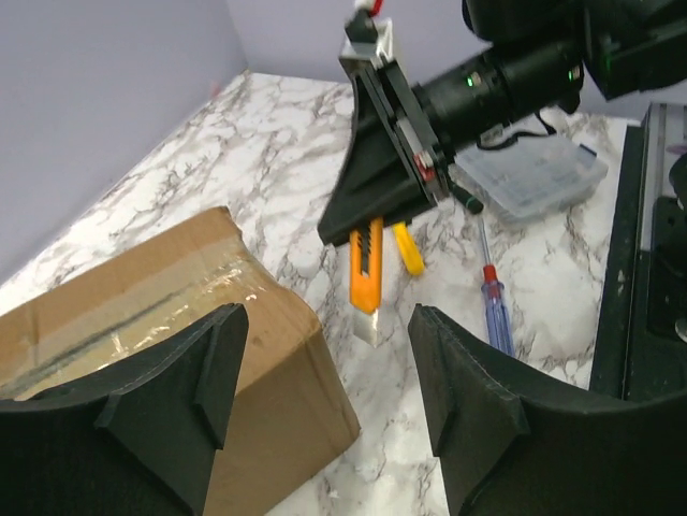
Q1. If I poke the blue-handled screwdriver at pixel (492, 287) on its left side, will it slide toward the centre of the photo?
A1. no

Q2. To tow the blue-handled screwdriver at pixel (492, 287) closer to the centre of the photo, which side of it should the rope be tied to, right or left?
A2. left

